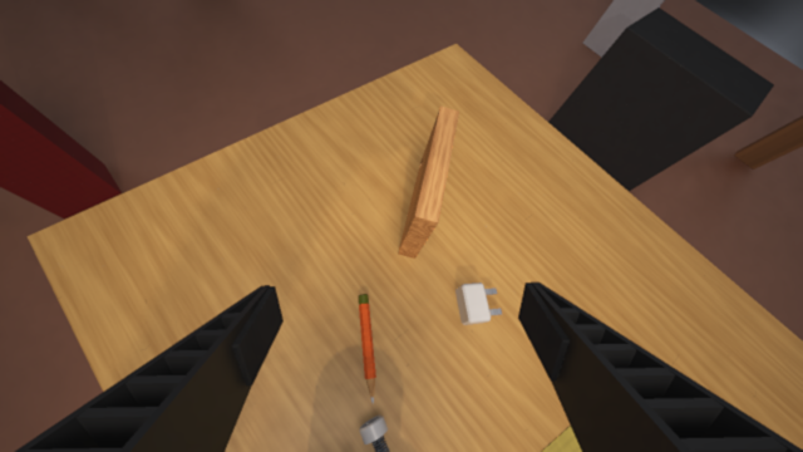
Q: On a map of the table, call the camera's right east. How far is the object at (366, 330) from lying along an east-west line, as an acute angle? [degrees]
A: 82
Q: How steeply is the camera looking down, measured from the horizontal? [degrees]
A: 64
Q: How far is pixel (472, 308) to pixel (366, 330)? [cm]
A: 11
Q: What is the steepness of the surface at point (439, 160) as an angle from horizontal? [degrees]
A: 0
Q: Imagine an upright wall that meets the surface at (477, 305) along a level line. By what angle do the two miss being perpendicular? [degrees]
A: 0
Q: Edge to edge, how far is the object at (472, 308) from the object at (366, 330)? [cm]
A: 10
